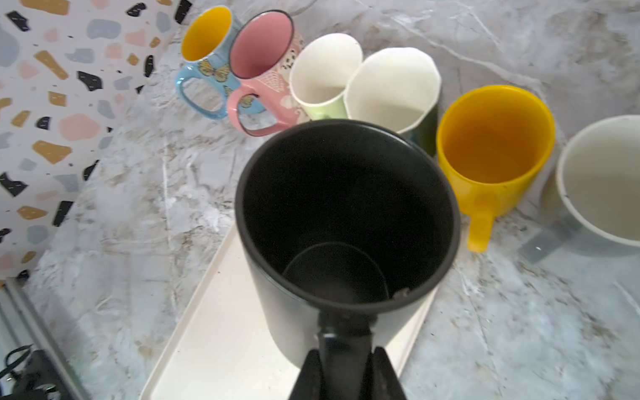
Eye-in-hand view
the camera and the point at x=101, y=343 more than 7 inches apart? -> Yes
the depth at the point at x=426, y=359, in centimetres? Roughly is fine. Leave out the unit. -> 26
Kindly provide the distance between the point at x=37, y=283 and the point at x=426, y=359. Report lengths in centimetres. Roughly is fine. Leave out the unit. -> 71
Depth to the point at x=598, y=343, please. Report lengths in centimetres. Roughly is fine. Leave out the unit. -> 21
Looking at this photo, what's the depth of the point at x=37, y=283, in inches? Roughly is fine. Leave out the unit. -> 23
